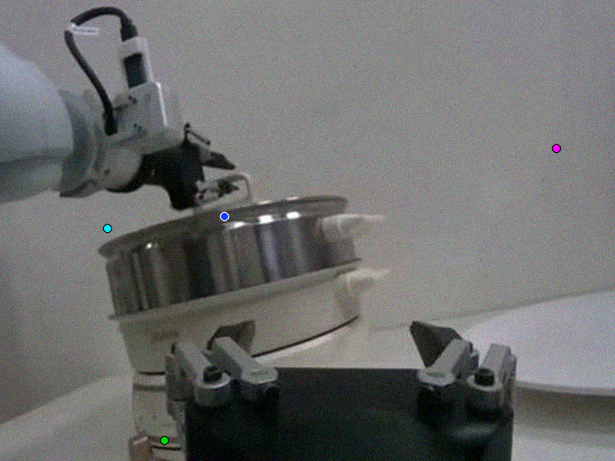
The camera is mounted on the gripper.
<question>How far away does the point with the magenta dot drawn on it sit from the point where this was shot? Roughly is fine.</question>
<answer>70 centimeters</answer>
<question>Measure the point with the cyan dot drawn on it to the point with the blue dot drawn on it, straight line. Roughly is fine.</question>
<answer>69 centimeters</answer>
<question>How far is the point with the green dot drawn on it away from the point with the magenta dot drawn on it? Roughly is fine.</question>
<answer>73 centimeters</answer>
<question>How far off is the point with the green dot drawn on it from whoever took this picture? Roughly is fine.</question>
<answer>38 centimeters</answer>
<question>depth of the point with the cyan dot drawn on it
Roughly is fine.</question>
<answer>95 centimeters</answer>
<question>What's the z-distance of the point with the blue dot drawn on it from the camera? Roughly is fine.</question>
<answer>38 centimeters</answer>
